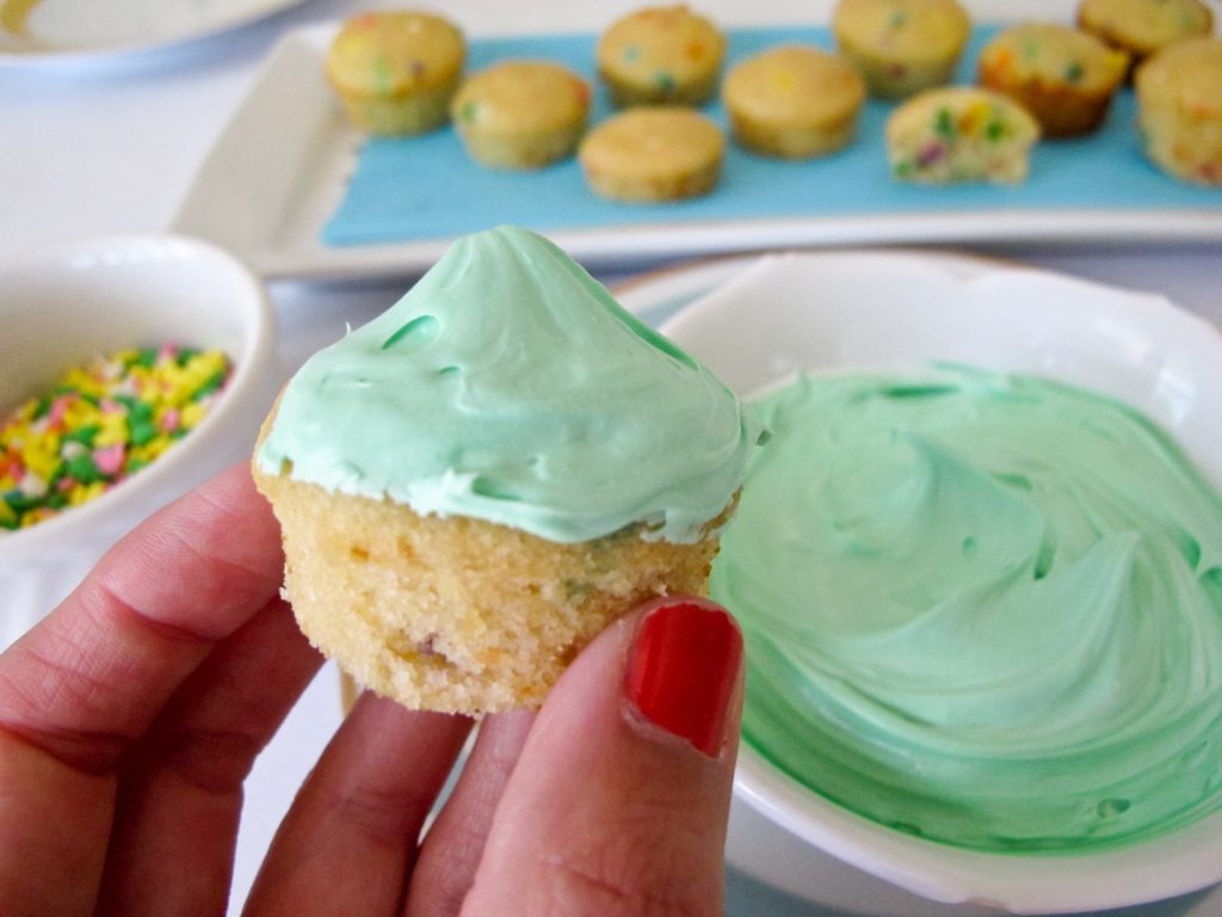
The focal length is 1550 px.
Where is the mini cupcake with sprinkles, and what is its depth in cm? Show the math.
Pixel: (1055, 74)
Opposite edges: (981, 50), (1114, 94)
Apparent span = √((1114 − 981)² + (94 − 50)²) = 140 px
Real span ≈ 4.2 cm
Distance from the camera = focal length × real span / apparent span = 1550 × 4.2 / 140 = 46.5 cm
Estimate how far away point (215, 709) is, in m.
0.286
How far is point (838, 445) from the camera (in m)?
0.321
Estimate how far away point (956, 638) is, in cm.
27.0
